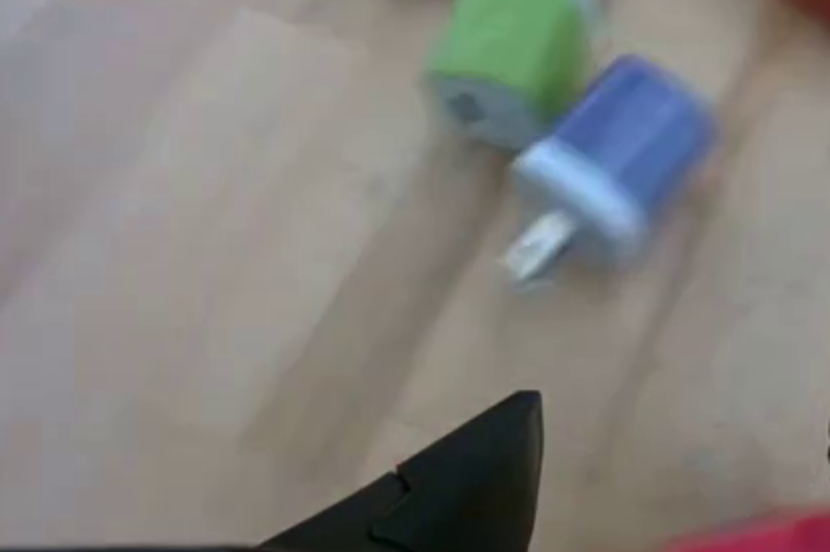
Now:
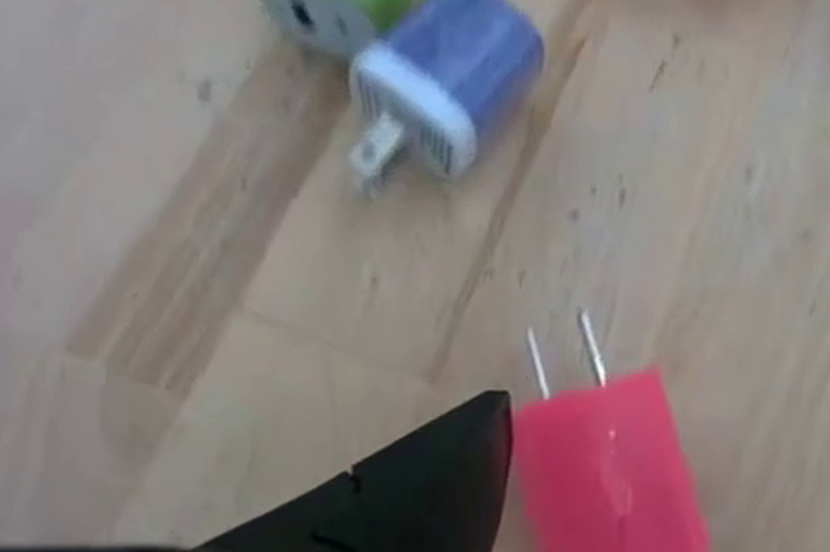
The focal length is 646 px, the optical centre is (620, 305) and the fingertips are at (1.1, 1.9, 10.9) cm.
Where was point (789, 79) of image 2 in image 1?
out of view
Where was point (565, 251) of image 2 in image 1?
[735, 346]
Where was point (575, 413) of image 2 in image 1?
[746, 536]
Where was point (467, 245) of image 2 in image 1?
[629, 338]
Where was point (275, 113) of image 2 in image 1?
[439, 207]
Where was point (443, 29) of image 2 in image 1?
[609, 116]
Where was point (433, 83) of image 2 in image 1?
[598, 173]
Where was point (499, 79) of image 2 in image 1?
[667, 164]
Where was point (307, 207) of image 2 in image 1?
[465, 303]
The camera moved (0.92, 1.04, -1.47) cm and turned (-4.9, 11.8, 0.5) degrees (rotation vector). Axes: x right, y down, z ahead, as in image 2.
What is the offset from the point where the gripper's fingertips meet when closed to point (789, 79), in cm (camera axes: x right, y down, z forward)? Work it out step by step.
Match in image 1: out of view, so can't triangulate
Depth by eye ≈ 18.6 cm
Right of the camera = (x − centre x) × depth ÷ focal length = (789 − 620) × 18.6 ÷ 646 = 4.9 cm
Down from the camera = (y − centre y) × depth ÷ focal length = (79 − 305) × 18.6 ÷ 646 = -6.5 cm
Offset = (right, down, depth) − fingertips = (4.9, -6.5, 18.6) − (1.1, 1.9, 10.9) = (3.8, -8.4, 7.7) cm
Would closing now pinch that exact spot? no
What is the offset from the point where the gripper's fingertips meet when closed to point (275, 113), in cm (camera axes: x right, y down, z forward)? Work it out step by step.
Match in image 1: (439, 207)
Lens distortion: small
Without the rotation = (439, 207) rotated by (4.9, -11.8, -0.5) degrees = (278, 141)
Shift in y = 141 − 113 = 28 px
Pixels from centre = 141 − 305 = -164 px
Depth = (focal length × move down − pixels from centre × move ahead) ÷ shift = (646 × 1.04 − (-164) × (-1.47)) ÷ 28 = (671.84 − 241.08) ÷ 28 = 430.76 ÷ 28 = 15.4 cm
Right of the camera = (x − centre x) × depth ÷ focal length = (275 − 620) × 15.4 ÷ 646 = -8.2 cm
Down from the camera = (y − centre y) × depth ÷ focal length = (113 − 305) × 15.4 ÷ 646 = -4.6 cm
Offset = (right, down, depth) − fingertips = (-8.2, -4.6, 15.4) − (1.1, 1.9, 10.9) = (-9.3, -6.5, 4.5) cm
Would closing now pinch that exact spot? no
